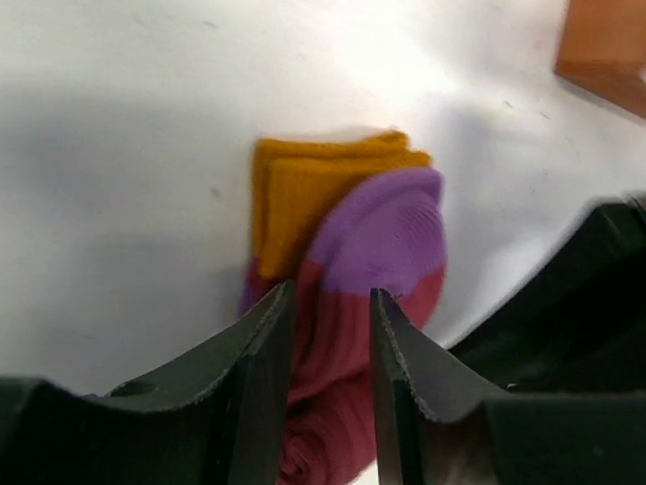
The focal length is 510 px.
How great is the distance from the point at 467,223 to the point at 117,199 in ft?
0.585

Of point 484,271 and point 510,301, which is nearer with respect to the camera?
point 510,301

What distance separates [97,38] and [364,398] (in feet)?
0.481

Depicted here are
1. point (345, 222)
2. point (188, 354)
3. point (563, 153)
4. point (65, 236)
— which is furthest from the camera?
point (563, 153)

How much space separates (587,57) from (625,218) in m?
0.150

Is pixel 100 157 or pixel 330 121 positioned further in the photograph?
pixel 330 121

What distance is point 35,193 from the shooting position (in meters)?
0.133

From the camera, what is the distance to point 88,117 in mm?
136

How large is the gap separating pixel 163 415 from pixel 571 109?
324mm

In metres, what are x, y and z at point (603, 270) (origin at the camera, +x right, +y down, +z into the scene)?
(0.090, 0.009, 0.156)

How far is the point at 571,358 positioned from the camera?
0.540 ft

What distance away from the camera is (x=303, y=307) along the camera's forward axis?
174 mm

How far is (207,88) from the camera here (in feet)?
0.509

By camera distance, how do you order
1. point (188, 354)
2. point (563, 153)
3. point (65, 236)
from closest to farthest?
point (188, 354) < point (65, 236) < point (563, 153)

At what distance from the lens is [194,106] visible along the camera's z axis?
154mm

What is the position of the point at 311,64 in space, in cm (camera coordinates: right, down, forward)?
(-0.4, -6.2, 17.7)

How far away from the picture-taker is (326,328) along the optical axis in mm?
174

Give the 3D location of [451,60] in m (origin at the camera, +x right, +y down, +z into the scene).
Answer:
(0.057, -0.081, 0.222)

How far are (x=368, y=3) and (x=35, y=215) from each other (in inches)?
5.22

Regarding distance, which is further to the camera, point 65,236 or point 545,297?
point 545,297

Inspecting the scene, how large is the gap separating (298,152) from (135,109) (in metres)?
0.054

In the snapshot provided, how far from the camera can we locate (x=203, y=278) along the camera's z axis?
171mm

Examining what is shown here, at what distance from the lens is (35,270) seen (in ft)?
0.452
